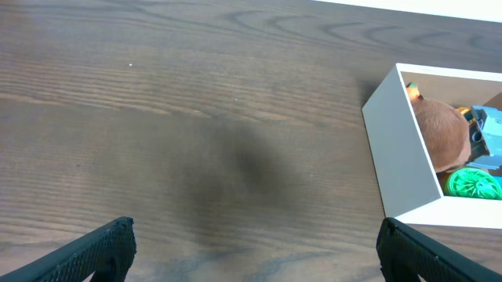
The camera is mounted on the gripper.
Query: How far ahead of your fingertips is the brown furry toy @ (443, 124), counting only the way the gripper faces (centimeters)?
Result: Approximately 21.6cm.
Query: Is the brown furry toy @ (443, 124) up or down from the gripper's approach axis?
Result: Go down.
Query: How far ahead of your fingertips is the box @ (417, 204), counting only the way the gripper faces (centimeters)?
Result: Approximately 14.6cm.
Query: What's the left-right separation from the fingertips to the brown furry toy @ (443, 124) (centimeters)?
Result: It comes to 23.3cm right.
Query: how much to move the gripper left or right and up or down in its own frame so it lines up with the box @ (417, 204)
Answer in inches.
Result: Move 7.1in right and 4.3in down.
